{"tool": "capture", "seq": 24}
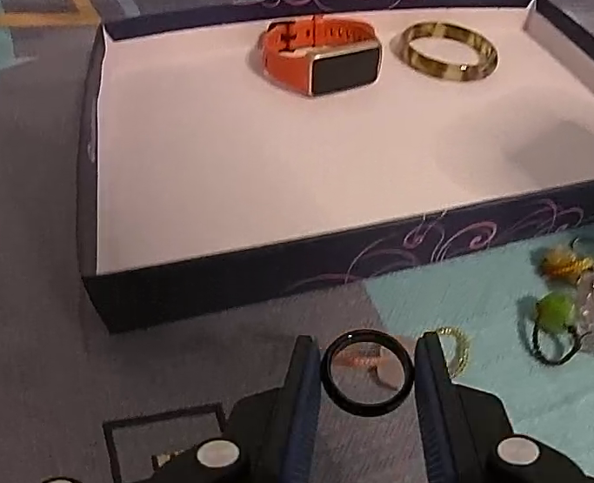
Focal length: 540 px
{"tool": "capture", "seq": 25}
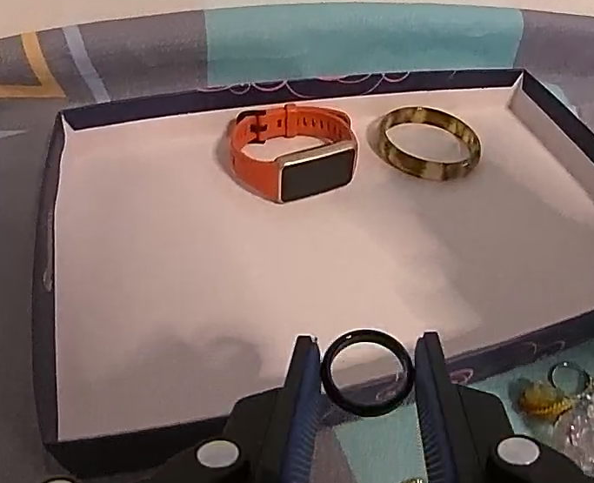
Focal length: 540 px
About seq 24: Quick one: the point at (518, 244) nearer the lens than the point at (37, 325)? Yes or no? No.
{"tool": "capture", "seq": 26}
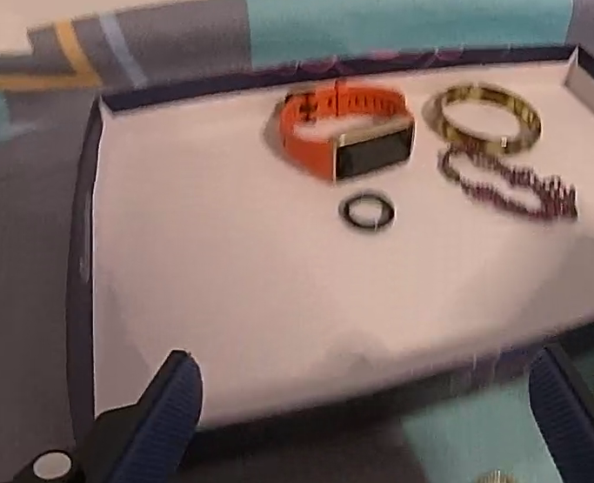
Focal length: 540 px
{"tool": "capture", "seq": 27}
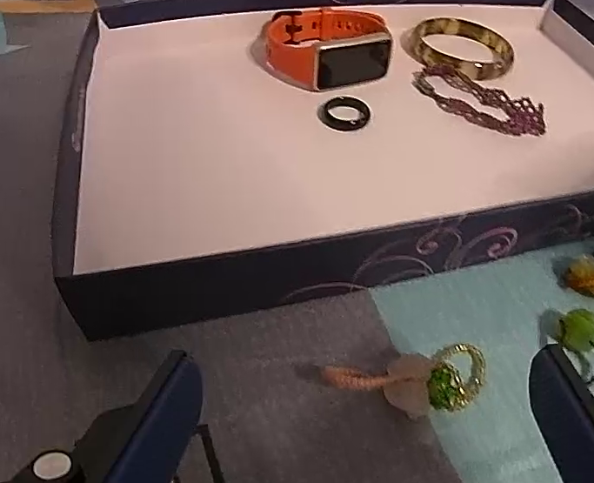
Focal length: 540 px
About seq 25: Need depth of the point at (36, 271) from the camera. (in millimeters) About 190 mm.
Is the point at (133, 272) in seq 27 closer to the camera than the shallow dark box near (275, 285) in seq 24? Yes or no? Yes.
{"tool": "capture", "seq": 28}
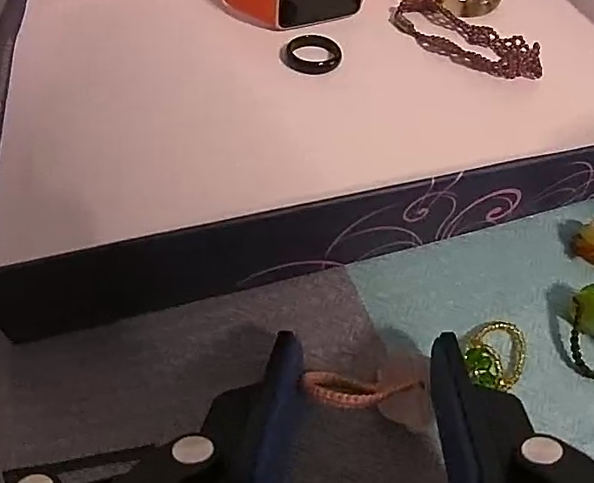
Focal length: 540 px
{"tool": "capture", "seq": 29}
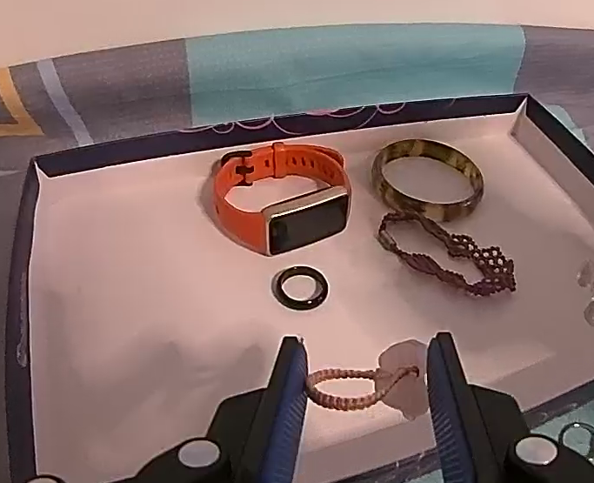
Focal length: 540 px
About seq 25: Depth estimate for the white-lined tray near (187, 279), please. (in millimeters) About 227 mm.
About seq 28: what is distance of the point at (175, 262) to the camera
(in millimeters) About 122 mm.
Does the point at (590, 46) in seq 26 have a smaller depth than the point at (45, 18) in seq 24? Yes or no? No.
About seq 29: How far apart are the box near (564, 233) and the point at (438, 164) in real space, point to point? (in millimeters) About 84 mm.
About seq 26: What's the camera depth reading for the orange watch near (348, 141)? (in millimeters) About 231 mm.
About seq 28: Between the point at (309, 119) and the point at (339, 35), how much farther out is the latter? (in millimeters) About 33 mm.
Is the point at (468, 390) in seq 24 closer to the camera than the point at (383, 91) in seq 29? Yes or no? Yes.
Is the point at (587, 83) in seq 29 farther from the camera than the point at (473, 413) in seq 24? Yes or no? Yes.
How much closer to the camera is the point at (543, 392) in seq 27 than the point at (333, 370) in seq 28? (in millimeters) 27 mm.
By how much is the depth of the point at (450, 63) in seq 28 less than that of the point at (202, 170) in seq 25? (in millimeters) 68 mm.
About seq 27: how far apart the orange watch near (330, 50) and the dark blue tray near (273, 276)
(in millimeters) About 128 mm.
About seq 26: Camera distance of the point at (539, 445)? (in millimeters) About 156 mm.
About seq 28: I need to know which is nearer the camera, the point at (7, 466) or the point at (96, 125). The point at (7, 466).
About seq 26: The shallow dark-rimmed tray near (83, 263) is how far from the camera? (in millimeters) About 184 mm.
